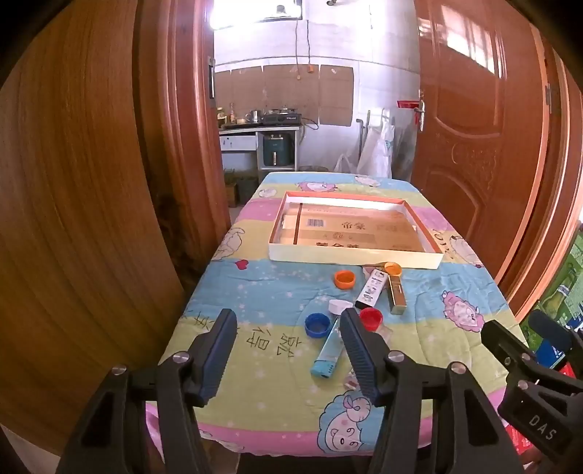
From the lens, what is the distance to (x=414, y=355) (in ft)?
0.704

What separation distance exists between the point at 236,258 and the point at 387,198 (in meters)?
0.382

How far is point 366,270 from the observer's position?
1.110 ft

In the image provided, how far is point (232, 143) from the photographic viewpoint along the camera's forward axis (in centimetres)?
166.7

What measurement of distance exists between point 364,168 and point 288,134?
2.297ft

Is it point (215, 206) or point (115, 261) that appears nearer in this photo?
point (115, 261)

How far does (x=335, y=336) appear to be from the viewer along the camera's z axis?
23.6 cm

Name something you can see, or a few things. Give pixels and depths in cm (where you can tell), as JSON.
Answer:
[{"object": "red cap", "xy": [370, 318], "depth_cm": 25.9}, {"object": "kitchen counter", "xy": [258, 128], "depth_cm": 157.7}, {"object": "shallow open box", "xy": [349, 260], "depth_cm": 34.5}, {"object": "yellow-orange cap", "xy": [393, 269], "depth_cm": 32.6}, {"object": "light-blue tube", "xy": [329, 348], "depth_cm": 22.5}, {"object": "white cap", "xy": [338, 305]}]

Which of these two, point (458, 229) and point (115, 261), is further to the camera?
point (458, 229)

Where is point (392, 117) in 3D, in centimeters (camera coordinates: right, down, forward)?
(105.0, -140.4, 179.1)

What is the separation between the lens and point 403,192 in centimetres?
64.3

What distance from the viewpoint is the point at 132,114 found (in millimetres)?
156

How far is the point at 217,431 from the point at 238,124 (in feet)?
6.300

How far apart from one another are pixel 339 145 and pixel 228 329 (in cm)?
228.7

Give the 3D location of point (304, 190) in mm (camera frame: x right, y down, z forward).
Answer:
(42, -183, 623)

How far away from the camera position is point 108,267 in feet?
0.537

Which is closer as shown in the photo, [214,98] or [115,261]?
[115,261]

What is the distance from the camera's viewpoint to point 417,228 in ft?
1.378
